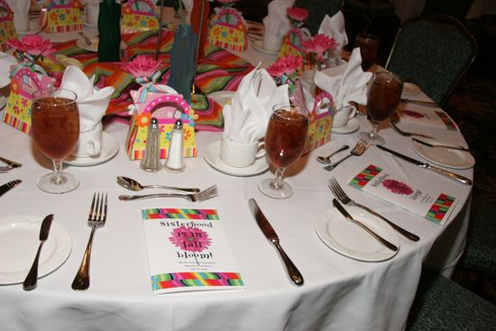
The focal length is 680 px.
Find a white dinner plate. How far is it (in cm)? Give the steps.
Location: (355, 234)
Edges: (314, 222), (399, 249)
Apparent span = sqrt((399 - 314)^2 + (249 - 222)^2) = 89 px
Physical span ≈ 15.5 cm
Depth = focal length * physical span / apparent span = 680 * 15.5 / 89 = 118.4 cm
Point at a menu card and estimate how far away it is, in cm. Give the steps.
Location: (406, 192)
Edges: (357, 174), (452, 210)
Apparent span = sqrt((452 - 357)^2 + (210 - 174)^2) = 102 px
Physical span ≈ 20.2 cm
Depth = focal length * physical span / apparent span = 680 * 20.2 / 102 = 134.7 cm
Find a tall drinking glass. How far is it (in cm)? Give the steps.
Location: (56, 134)
Edges: (53, 89), (59, 192)
Apparent span = sqrt((59 - 53)^2 + (192 - 89)^2) = 103 px
Physical span ≈ 17.4 cm
Depth = focal length * physical span / apparent span = 680 * 17.4 / 103 = 114.9 cm
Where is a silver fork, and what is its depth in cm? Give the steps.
Location: (187, 197)
Edges: (119, 197), (216, 193)
Apparent span = sqrt((216 - 119)^2 + (197 - 193)^2) = 97 px
Physical span ≈ 17.8 cm
Depth = focal length * physical span / apparent span = 680 * 17.8 / 97 = 124.8 cm
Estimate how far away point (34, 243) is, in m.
1.056
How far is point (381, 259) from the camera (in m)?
1.135
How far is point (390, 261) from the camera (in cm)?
115.1
